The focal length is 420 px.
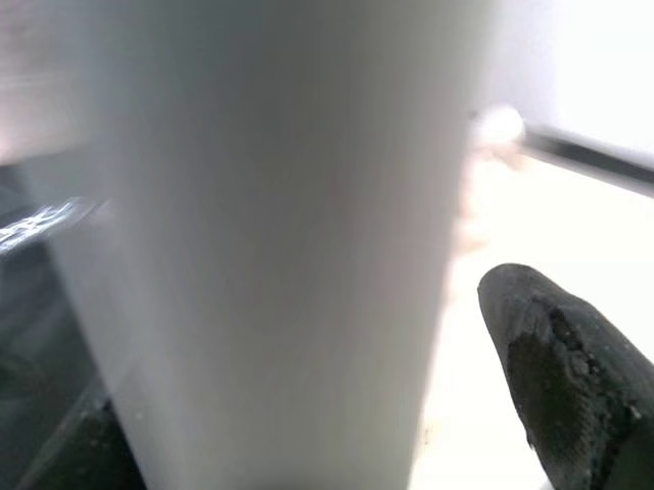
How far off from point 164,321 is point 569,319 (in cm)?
6.3

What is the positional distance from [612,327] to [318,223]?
54 millimetres

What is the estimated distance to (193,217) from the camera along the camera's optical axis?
0.047 m

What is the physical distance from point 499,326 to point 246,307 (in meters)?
0.059

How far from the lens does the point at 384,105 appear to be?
6.7 cm

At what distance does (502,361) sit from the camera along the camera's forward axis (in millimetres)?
85

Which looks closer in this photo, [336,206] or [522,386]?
[336,206]

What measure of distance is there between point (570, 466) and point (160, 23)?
0.271 feet

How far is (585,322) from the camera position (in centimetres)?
6.7

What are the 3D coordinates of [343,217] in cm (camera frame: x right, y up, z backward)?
(0.2, 0.3, -5.2)

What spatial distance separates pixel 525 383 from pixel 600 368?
0.053ft

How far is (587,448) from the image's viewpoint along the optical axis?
2.40 inches

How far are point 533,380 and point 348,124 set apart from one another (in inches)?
2.20

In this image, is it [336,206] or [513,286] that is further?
[513,286]

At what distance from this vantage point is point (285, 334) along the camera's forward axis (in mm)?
53

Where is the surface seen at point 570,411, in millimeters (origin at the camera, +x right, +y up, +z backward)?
(37, -26, -63)

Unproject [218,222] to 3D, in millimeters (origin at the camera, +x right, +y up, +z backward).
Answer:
(-12, 2, -47)

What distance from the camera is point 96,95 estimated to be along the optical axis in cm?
8.8

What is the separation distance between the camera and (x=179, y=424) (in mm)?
61

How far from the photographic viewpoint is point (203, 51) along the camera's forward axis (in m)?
0.043
